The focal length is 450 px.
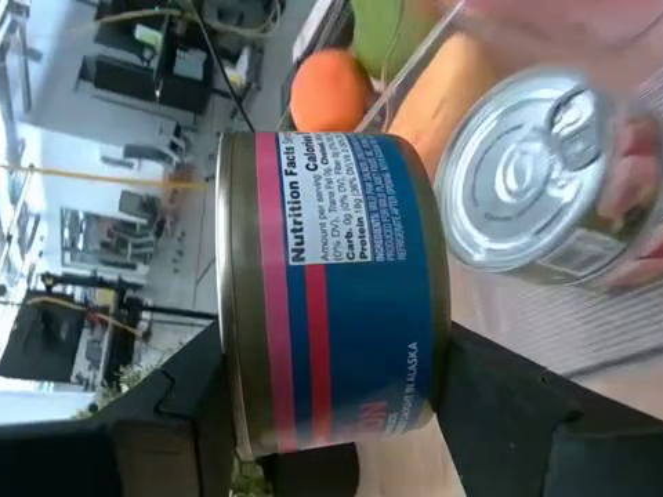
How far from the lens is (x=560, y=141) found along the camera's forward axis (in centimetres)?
17.9

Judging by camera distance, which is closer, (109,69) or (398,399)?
(398,399)

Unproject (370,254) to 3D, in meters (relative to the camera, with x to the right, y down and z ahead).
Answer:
(0.007, 0.001, 0.083)

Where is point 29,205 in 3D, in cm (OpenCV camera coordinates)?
(-238.3, -34.4, 335.1)

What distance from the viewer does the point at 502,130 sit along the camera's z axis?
203 millimetres

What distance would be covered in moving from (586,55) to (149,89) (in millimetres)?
4456

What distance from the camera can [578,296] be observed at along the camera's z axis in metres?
0.23

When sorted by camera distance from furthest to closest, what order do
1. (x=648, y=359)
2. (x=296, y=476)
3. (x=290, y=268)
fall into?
(x=296, y=476) > (x=648, y=359) > (x=290, y=268)

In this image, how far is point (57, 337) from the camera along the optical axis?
2.25 meters

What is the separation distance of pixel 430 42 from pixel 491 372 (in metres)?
0.27

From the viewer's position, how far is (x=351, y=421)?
0.09 m

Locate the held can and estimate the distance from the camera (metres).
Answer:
(330, 289), 0.080 metres

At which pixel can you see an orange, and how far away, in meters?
(326, 84), 0.351 meters

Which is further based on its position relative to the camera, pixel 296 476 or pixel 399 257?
pixel 296 476

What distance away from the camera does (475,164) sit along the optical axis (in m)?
0.21

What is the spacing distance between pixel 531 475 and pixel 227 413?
45 mm

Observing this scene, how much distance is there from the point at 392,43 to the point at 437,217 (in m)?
0.26

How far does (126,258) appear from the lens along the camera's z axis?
142.16 inches

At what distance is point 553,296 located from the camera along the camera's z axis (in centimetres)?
24.6

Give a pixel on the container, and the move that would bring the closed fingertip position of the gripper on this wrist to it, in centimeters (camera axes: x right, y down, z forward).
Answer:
(560, 180), offset (8.4, -4.6, 6.6)
